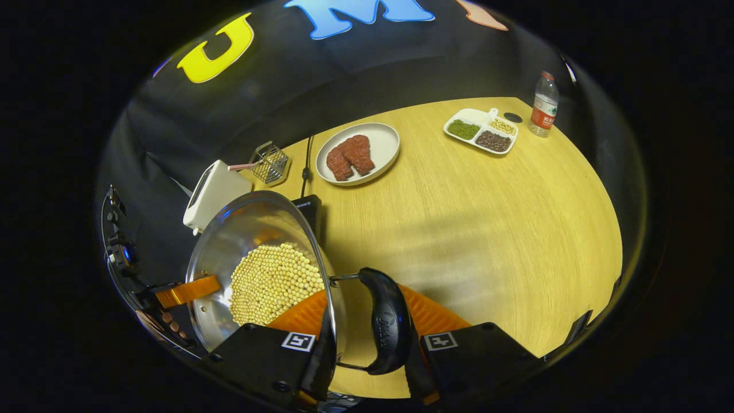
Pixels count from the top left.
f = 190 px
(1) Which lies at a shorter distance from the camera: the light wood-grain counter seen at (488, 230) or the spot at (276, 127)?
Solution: light wood-grain counter seen at (488, 230)
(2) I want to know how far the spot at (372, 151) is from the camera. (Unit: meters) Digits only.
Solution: 0.412
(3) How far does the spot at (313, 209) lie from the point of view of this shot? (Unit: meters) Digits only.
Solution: 0.314
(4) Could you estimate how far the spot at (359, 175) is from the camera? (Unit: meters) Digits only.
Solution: 0.391
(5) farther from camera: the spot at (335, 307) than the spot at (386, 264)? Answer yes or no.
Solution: no
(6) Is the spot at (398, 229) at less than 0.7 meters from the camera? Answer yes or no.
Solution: yes
